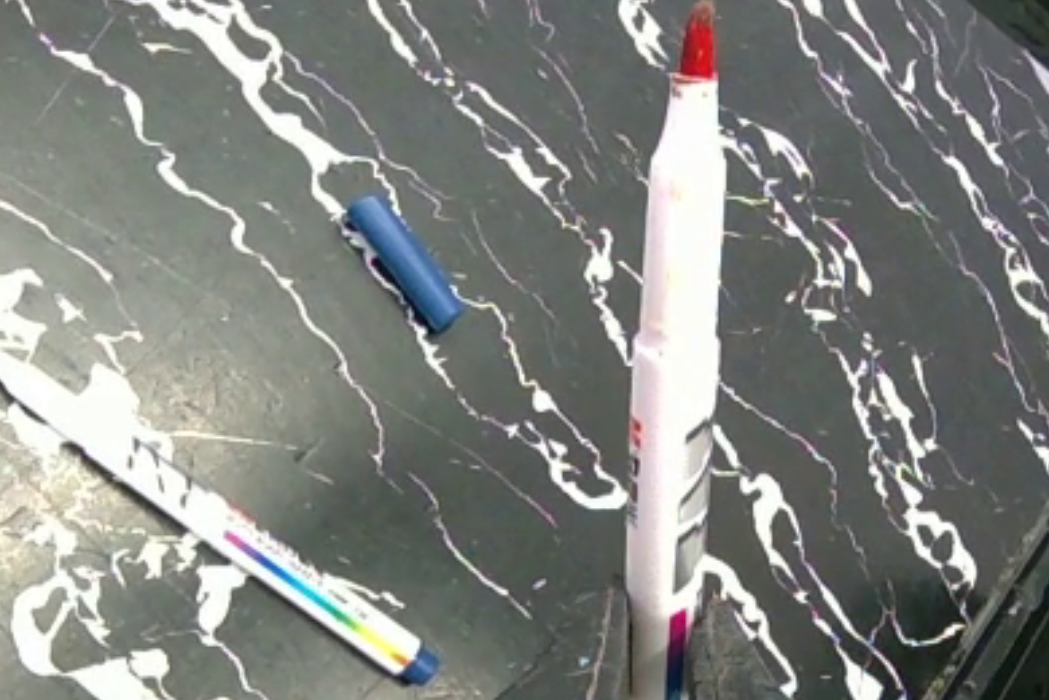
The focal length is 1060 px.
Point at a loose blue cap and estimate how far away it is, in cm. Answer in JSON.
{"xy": [407, 262], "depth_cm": 30.1}
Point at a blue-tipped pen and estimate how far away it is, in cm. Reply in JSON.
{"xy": [208, 523], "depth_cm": 25.3}
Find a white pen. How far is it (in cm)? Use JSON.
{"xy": [671, 415], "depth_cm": 12.0}
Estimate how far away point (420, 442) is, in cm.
30.0
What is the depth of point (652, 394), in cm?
12.0
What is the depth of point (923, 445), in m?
0.43
